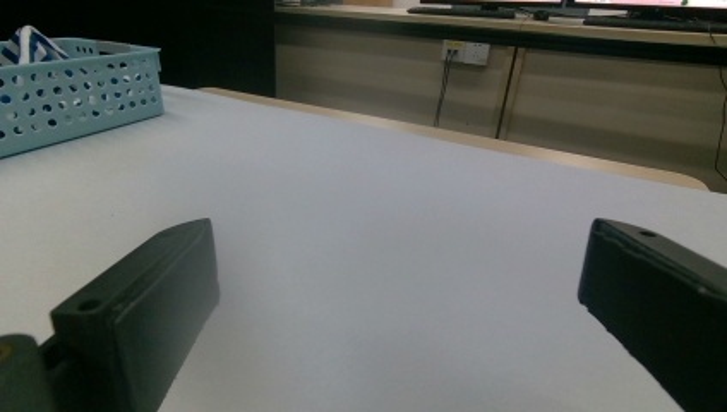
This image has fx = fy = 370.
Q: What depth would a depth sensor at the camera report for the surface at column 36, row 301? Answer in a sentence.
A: It's about 212mm away.
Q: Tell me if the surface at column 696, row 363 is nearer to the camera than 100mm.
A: yes
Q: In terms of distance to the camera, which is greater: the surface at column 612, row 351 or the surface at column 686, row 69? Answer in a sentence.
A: My answer is the surface at column 686, row 69.
